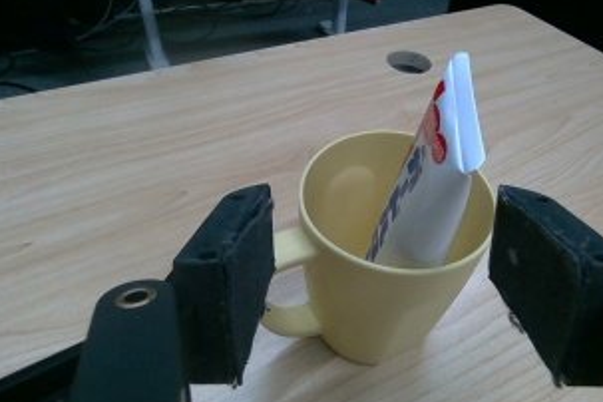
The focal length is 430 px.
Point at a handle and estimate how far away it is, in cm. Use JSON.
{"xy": [293, 319], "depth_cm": 22.1}
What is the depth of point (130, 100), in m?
0.381
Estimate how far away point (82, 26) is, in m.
1.675
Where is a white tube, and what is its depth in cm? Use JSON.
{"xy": [430, 168], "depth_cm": 13.7}
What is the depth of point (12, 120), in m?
0.349
